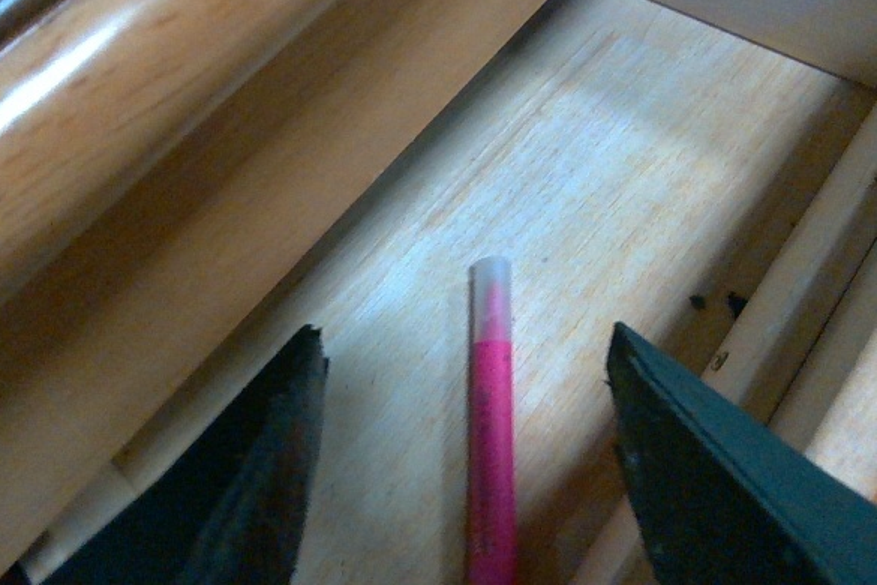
the pink marker depth along approach from the gripper tips: 0.072 metres.
the pink marker left/right from fingers: Right 0.024 metres.
the pink marker offset above or below gripper aim (wrist camera): Down 0.105 metres.
